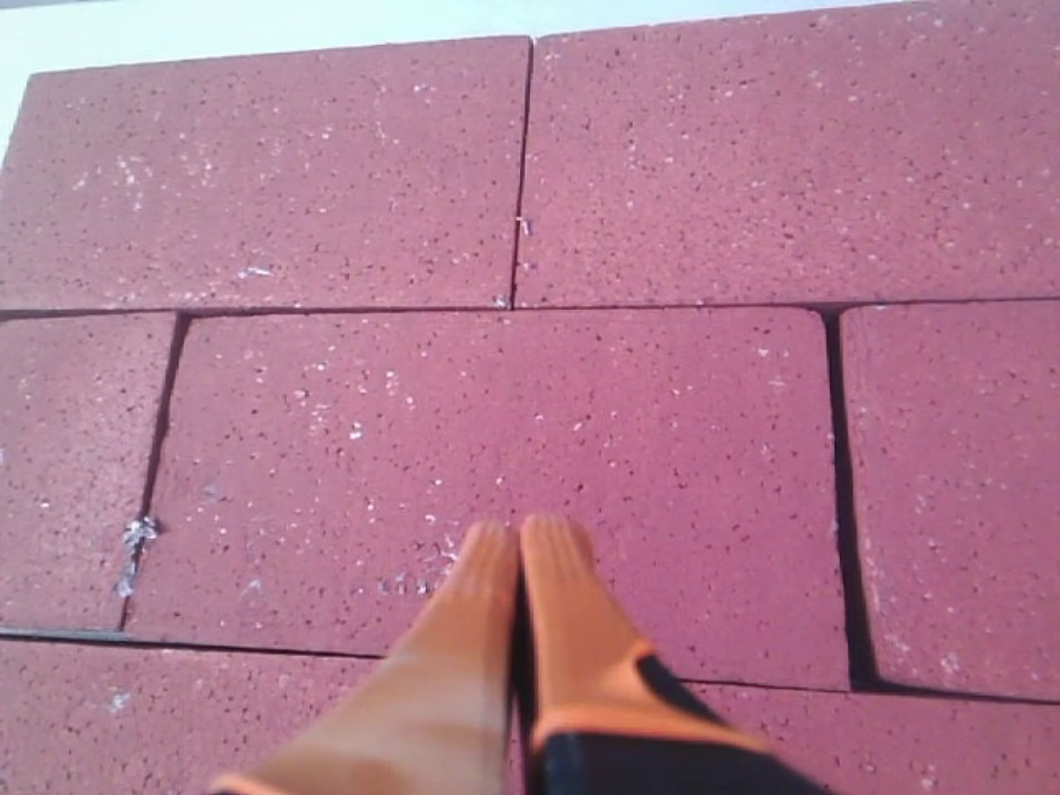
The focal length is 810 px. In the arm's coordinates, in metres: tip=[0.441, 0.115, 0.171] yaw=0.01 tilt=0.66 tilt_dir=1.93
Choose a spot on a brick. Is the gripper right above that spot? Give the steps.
Brick: pixel (951, 385)
Spot straight below the gripper: (631, 580)
Error right in the picture ≈ 0.099 m
Error up in the picture ≈ 0.061 m
Picture right, in the arm's axes = (cos(yaw), sin(yaw)) = (cos(0.01), sin(0.01)) = (1.000, 0.010)
Picture up, in the arm's axes = (-sin(yaw), cos(yaw)) = (-0.010, 1.000)
Move = error right × picture right + error up × picture up = 0.099 × (1.000, 0.010) + 0.061 × (-0.010, 1.000) = (0.098, 0.062) m
Goal = tip + move = (0.441, 0.115) + (0.098, 0.062) = (0.539, 0.177) m
Length of the move = √(0.098² + 0.062²) = 0.116 m
Lined up (within 0.02 m)? 0.116 ≥ 0.02, so no
